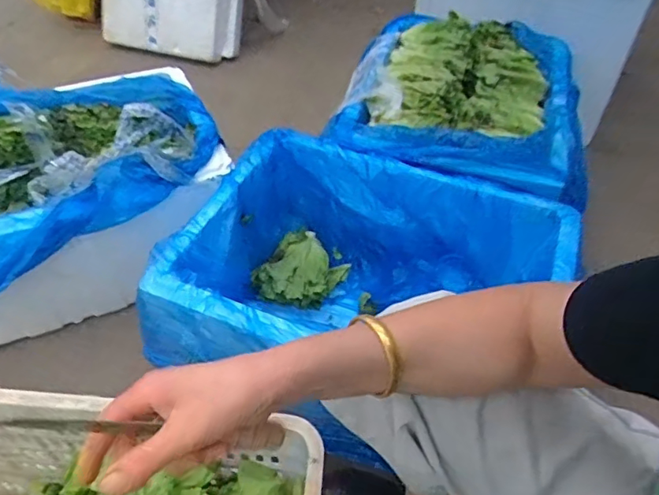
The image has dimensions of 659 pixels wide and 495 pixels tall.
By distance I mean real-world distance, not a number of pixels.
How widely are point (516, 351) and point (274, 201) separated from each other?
2.480 ft

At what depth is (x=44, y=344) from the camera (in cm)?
109.4

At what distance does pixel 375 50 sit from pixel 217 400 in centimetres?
114.9

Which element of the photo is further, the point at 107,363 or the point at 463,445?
the point at 107,363

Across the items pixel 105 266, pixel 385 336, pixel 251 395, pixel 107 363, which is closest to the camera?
pixel 251 395

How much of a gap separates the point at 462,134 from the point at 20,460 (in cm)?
89.3

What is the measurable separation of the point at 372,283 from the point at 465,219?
239mm

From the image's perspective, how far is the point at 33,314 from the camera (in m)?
1.048

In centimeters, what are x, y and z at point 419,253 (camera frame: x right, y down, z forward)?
(18.1, 1.2, 106.7)

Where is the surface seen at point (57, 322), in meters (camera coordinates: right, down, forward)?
(-0.550, 0.153, 1.078)

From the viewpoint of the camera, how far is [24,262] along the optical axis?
2.913ft

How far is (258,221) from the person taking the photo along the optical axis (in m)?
1.128

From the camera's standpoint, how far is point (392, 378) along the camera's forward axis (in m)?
0.417

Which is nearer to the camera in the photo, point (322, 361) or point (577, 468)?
point (322, 361)

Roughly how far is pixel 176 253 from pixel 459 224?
0.522 meters

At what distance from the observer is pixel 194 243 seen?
866mm

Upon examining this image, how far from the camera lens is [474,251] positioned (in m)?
1.027

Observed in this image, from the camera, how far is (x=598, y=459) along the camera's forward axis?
1.503ft

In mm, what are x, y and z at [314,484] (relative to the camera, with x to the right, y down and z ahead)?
(-16, 249, 559)

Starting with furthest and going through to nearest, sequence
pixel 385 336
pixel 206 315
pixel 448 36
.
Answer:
pixel 448 36, pixel 206 315, pixel 385 336

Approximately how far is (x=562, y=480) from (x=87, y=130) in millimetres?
1060

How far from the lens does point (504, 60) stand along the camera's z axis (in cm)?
119.8

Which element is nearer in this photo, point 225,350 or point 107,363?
point 225,350
